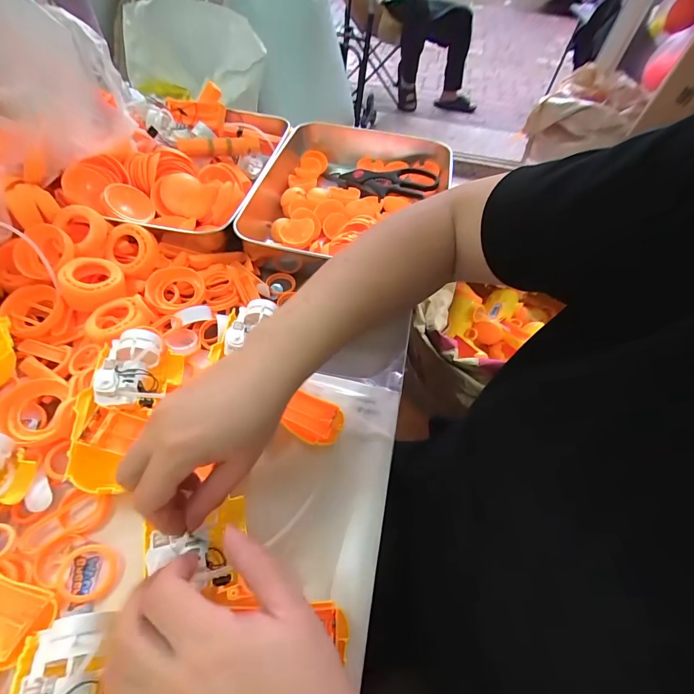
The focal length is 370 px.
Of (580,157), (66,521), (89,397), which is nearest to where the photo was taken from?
(580,157)

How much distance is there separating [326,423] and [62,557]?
21.5 cm

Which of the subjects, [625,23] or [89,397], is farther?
[625,23]

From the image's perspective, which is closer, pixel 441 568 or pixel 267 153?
pixel 441 568

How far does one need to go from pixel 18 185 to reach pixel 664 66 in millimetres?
2377

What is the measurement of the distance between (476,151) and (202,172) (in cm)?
228.7

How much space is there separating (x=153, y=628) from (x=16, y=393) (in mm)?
251

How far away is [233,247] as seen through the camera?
44.5cm

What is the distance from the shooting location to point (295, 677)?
0.534 feet

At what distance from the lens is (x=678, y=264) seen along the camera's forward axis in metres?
0.244

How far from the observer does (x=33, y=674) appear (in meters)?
0.198

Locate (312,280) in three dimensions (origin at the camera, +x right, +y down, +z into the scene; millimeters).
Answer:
(-25, -48, 266)

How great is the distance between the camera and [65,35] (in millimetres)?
375

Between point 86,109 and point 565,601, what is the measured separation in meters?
0.665

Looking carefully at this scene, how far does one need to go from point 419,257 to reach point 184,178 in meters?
0.349

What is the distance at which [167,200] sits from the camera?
46.8 centimetres

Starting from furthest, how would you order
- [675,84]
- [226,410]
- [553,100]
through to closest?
[553,100]
[675,84]
[226,410]

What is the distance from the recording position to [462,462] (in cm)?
33.9

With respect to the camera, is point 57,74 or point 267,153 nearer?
point 57,74

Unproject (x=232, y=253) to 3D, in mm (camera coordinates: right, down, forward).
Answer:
(-138, -111, 445)

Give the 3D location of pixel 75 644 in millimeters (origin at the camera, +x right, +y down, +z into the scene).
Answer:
(-153, 167, 201)

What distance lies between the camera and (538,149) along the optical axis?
167.6 cm

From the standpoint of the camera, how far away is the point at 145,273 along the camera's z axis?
1.350 feet
